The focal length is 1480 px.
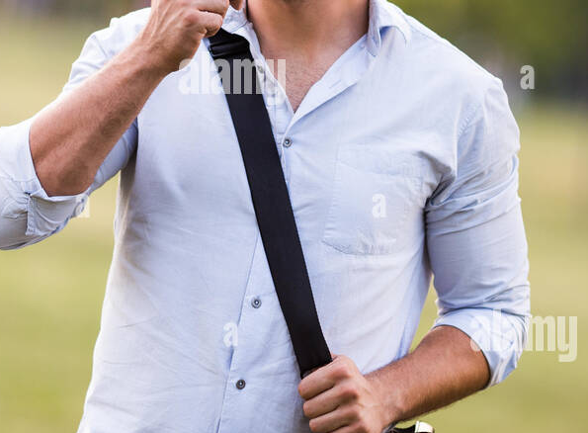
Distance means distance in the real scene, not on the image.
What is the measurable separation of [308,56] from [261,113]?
296mm

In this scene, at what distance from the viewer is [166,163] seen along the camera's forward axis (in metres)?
3.32

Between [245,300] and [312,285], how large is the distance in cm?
16

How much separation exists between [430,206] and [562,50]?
2630cm

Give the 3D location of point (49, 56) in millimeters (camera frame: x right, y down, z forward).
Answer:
(-8872, -5791, 53264)

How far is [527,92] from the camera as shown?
5570 centimetres

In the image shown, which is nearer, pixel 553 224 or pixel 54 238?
pixel 54 238

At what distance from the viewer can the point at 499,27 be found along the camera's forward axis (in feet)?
139

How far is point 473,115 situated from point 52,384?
28.5 ft

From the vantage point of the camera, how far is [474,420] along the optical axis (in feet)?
40.7

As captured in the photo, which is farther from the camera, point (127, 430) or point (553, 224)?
point (553, 224)

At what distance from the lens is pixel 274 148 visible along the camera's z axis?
3324 mm

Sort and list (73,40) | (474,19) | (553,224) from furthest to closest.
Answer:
(73,40)
(474,19)
(553,224)

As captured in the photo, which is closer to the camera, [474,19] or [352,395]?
[352,395]

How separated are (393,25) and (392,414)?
3.08 feet

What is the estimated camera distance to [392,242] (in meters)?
3.43

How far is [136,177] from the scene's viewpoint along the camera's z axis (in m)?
3.35

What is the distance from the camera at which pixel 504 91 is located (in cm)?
366

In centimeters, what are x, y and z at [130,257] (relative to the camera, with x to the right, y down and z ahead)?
(-37, 9, 338)

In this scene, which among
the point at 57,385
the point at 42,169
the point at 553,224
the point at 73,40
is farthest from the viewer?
the point at 73,40

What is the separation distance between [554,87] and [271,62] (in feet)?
195

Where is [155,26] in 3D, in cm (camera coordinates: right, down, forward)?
(-29, -40, 308)

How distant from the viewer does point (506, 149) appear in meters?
3.58
